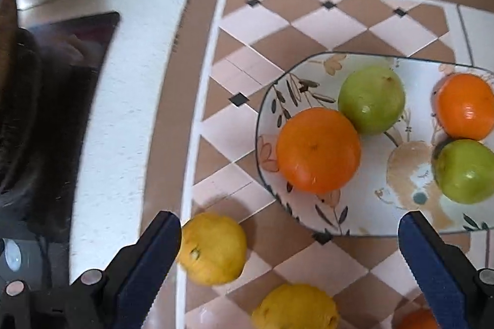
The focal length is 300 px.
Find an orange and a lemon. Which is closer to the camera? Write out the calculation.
Orange: at (317, 149), depth ≈ 20.6 cm
Lemon: at (295, 320), depth ≈ 17.5 cm
Compare the depths: 17.5 < 20.6
Answer: lemon
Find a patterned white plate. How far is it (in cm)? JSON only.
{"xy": [391, 182], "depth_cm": 24.9}
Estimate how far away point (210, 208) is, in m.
0.25
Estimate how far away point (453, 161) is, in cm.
21.1
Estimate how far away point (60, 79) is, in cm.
29.4
